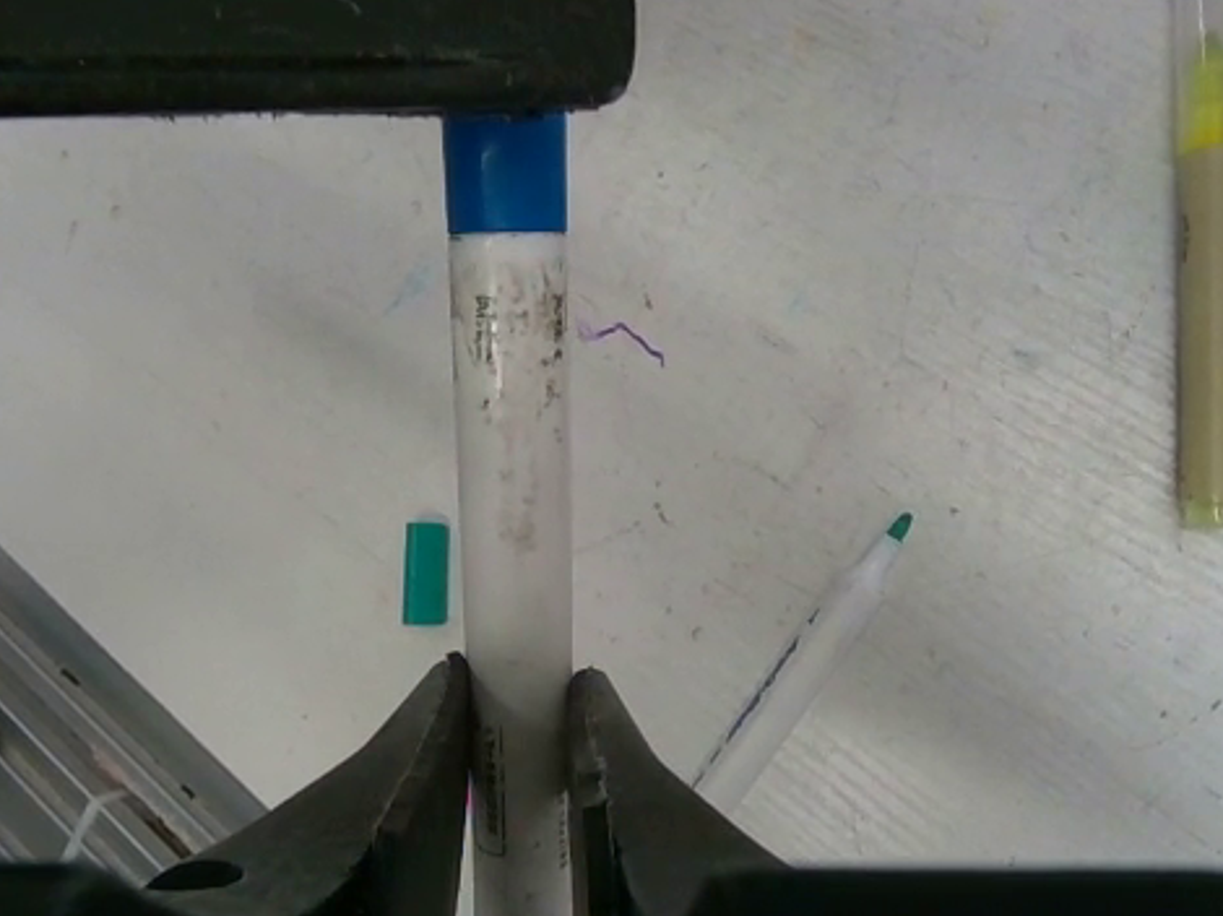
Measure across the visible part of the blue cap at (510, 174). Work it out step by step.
True size ≈ 1.4 cm
Edges: (446, 174), (565, 174)
Apparent size = 565 - 446 = 119 px
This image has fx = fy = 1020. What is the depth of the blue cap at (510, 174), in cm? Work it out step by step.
Distance = focal length × true size / apparent size = 1020 × 1.4 / 119 = 12.0 cm
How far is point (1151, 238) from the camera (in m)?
0.227
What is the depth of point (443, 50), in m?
0.094
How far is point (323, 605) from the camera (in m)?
0.325
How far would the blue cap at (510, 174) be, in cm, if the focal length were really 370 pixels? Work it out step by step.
Distance = focal length × true size / apparent size = 370 × 1.4 / 119 = 4.4 cm
